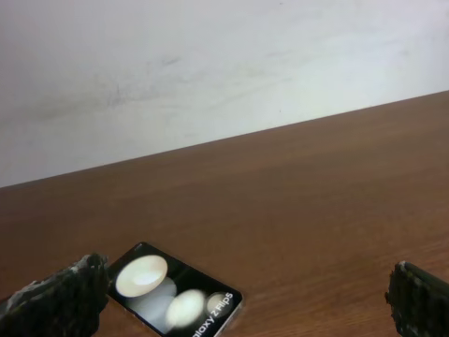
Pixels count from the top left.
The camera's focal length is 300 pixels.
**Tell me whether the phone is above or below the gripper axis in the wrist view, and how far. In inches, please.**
It's 6.7 in down.

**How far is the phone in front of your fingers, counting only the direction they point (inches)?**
Something like 5.1 in.

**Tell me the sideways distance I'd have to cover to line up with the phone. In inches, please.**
Should be 2.5 in left.

